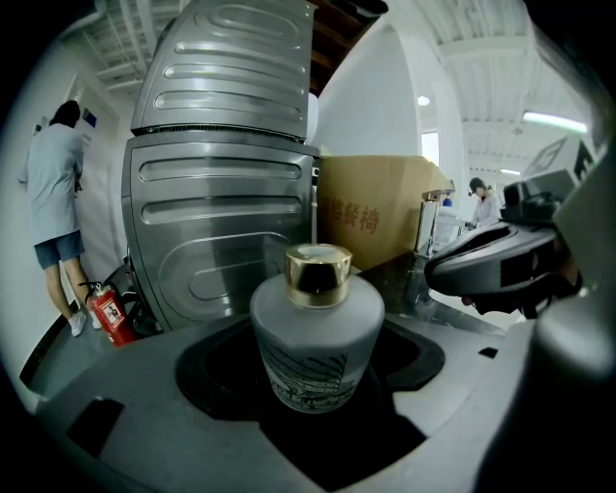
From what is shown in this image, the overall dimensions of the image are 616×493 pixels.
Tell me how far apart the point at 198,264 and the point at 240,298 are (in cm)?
15.6

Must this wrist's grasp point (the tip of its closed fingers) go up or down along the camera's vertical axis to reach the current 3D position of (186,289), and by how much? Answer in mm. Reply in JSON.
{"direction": "down", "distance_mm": 61}

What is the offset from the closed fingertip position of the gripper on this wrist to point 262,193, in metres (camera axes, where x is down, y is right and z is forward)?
(-0.187, -0.133, 0.242)

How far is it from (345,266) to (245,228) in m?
0.334

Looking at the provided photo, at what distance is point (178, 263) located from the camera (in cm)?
27.3

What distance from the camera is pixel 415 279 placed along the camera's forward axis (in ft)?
0.767

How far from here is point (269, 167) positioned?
343 millimetres

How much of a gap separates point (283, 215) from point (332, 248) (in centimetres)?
33.3

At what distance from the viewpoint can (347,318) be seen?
7.3cm

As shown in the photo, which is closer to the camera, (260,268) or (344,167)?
(260,268)

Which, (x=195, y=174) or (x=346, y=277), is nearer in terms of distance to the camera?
(x=346, y=277)

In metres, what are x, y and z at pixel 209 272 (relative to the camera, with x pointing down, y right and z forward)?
(0.073, -0.258, 0.322)

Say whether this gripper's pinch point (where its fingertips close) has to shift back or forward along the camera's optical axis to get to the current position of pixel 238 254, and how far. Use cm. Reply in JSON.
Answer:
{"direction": "forward", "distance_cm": 24.6}

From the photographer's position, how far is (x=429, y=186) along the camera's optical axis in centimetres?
33.7

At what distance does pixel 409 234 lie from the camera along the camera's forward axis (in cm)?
39.5

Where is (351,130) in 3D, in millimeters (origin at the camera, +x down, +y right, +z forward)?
(-1010, 363, 1062)

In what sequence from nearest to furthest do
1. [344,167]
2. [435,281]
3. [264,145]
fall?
[435,281]
[264,145]
[344,167]

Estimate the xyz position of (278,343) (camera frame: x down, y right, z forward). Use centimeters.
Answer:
(4.9, -1.6, 6.3)

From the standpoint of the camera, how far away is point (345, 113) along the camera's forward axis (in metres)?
1.064

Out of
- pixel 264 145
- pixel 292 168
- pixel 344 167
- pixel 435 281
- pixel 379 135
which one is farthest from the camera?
pixel 379 135

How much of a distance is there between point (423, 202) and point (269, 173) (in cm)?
40.8

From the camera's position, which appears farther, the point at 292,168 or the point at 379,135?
the point at 379,135

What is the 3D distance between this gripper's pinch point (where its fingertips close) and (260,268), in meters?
0.331

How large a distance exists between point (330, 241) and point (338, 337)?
2.041 feet

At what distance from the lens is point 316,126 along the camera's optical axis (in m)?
1.402

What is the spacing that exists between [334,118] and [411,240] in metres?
1.479

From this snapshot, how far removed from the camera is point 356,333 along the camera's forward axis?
65 millimetres
